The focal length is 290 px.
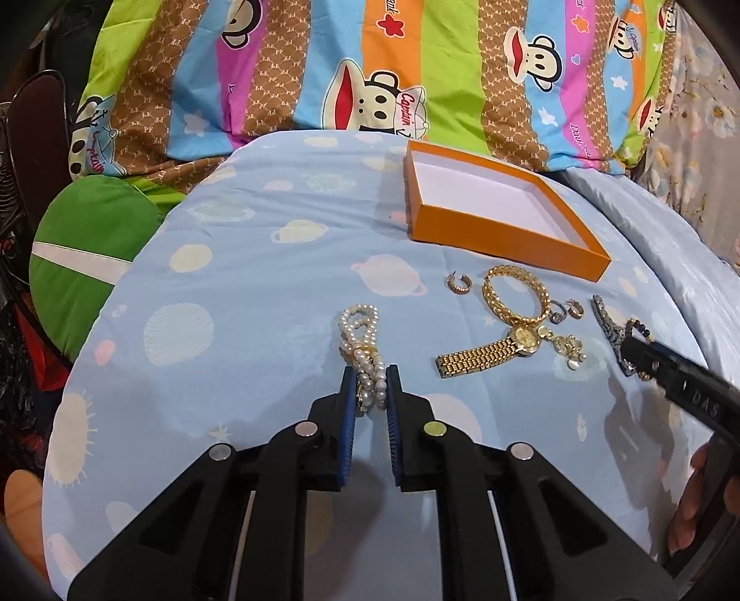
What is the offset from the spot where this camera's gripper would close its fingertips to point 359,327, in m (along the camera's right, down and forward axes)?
(-0.005, -0.020, 0.029)

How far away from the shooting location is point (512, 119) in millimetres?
494

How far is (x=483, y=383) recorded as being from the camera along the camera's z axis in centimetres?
14.4

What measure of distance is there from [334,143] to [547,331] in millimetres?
369

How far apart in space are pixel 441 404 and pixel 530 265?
16.2 cm

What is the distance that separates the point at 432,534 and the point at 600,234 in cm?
45.4

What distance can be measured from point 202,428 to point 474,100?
2.246 ft

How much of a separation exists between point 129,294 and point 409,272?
205 millimetres

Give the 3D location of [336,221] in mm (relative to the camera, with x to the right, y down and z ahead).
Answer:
(-27, -66, 229)

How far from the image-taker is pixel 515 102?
0.48 metres

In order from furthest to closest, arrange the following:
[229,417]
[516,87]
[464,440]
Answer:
[516,87]
[229,417]
[464,440]

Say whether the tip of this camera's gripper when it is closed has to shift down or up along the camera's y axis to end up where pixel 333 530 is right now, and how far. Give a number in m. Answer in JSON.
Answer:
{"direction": "down", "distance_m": 0.059}

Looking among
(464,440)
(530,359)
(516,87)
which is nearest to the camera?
(464,440)

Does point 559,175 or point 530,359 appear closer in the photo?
point 530,359

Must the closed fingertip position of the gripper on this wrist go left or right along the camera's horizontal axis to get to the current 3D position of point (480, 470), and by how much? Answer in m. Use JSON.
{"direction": "right", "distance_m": 0.027}

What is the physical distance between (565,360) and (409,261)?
0.13m

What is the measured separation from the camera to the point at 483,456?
0.07m

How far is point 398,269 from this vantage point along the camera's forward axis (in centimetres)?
19.8

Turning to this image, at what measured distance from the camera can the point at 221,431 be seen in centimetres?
10.8

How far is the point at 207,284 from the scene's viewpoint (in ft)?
0.54

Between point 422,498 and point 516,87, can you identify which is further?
point 516,87

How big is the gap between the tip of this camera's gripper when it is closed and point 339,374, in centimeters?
1.7

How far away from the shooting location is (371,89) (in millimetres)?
431

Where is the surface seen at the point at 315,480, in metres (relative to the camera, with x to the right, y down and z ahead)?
(-0.014, 0.046, 0.061)

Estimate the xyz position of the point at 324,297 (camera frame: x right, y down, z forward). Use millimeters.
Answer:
(-28, -2, 171)

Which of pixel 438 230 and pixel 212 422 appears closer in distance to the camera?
pixel 212 422

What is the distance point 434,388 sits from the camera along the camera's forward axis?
0.14 m
